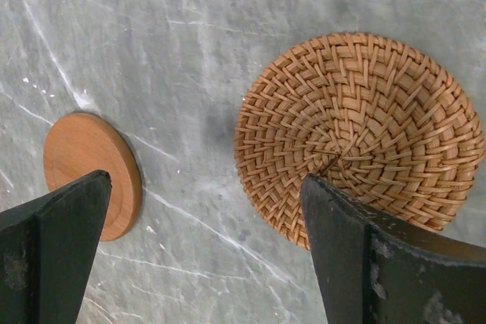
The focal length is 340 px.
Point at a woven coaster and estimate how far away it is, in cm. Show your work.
Position in the image: (356, 121)
Edge pixels: (235, 151), (479, 120)
Span in pixels = √((479 - 235)² + (151 - 120)²) = 246 px
Physical span ≈ 9.7 cm
Distance from the camera = focal length · physical span / span in pixels = 340 · 9.7 / 246 = 13.4 cm
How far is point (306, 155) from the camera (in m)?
0.151
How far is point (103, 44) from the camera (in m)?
0.203
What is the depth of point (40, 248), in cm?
9.2
